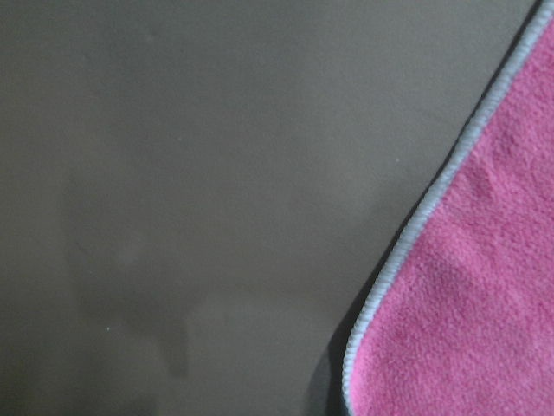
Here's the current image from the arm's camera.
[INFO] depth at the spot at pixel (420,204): 16.5 cm
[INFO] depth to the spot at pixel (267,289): 17.4 cm
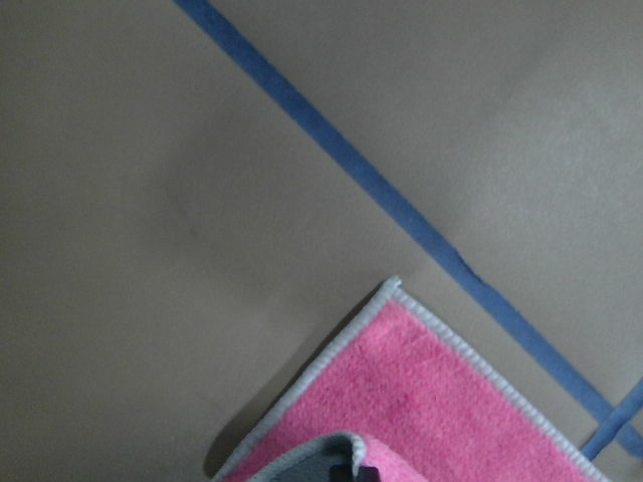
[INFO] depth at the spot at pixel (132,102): 19.3 cm
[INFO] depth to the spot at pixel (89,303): 19.6 cm
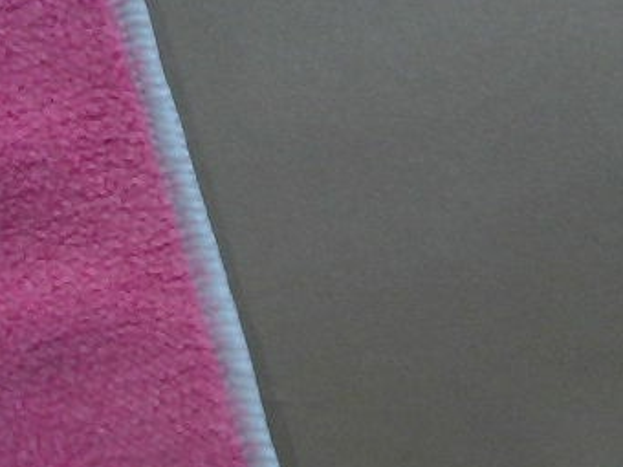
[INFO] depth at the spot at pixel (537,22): 17.3 cm
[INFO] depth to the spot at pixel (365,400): 17.3 cm
